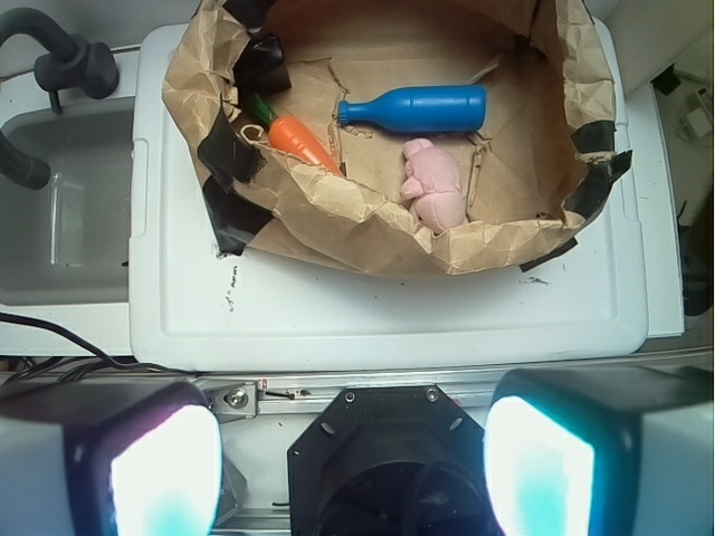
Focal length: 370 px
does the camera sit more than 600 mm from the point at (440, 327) no
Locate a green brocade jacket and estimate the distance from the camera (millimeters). not visible
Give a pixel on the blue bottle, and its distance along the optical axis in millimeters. (417, 108), 276 mm
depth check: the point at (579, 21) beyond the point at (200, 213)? no
